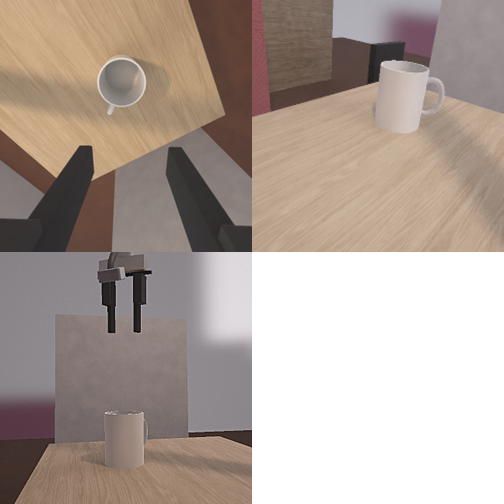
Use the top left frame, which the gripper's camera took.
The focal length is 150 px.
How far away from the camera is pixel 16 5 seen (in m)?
0.296

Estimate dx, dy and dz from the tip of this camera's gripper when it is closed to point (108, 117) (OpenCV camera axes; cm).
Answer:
(-4.8, -4.8, 29.8)

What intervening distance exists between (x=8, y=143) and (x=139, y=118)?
1.406 metres

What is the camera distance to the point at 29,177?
1.512 m

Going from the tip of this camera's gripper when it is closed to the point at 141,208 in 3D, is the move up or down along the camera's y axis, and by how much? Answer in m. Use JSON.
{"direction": "down", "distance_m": 0.332}

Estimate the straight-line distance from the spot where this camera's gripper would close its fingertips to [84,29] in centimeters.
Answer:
31.8

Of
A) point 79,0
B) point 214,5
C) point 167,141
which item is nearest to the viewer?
point 79,0

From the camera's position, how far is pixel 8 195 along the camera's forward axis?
1.315m

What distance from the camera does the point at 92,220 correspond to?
6.116 feet

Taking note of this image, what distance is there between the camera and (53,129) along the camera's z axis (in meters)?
0.423

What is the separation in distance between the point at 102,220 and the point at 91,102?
75.97 inches

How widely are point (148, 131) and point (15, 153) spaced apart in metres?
1.431

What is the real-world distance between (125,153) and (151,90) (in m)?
0.206

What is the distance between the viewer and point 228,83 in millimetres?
1140

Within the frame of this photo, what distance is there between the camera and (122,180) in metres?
0.860

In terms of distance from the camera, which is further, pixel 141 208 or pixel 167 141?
pixel 141 208

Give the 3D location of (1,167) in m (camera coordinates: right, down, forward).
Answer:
(-1.122, 0.373, 1.378)

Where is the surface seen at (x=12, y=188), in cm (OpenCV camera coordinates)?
(-101.7, 56.4, 137.0)

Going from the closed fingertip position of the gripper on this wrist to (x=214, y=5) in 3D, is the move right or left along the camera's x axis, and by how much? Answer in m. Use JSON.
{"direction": "right", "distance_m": 0.531}

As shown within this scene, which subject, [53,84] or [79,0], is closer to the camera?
[79,0]

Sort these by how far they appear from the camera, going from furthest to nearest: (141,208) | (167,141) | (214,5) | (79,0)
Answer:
(214,5), (141,208), (167,141), (79,0)

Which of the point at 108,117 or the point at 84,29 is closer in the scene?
the point at 84,29

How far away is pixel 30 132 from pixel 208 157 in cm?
69.2

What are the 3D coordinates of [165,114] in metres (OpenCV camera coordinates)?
(0.107, -0.032, 0.411)

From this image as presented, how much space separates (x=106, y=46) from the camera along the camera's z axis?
333 millimetres

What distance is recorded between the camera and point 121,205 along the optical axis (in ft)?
2.394

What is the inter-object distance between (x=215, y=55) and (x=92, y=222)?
2.137m
